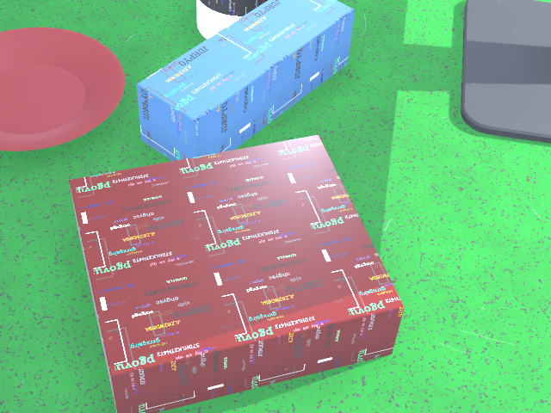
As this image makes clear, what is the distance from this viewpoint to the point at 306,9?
812mm

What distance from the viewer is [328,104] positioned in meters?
0.824

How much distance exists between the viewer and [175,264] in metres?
0.609

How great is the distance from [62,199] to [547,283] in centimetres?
40.1

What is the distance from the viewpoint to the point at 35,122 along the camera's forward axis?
2.565ft

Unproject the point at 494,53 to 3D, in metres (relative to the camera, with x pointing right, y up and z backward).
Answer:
(0.220, 0.153, -0.873)

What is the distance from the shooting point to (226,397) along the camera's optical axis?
0.609 m

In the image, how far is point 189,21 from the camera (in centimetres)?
90.2

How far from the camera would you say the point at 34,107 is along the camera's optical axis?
2.610 ft

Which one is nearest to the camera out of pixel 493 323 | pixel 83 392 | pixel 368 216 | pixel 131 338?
pixel 131 338

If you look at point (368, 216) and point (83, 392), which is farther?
point (368, 216)

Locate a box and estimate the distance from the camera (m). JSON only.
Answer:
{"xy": [230, 274], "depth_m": 0.606}

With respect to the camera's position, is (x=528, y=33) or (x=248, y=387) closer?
(x=248, y=387)

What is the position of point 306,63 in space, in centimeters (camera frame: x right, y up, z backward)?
(2.9, 13.1, -79.8)

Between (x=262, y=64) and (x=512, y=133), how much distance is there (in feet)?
0.789

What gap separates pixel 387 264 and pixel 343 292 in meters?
0.107

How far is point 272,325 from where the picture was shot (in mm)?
579

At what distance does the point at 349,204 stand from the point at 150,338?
0.186m
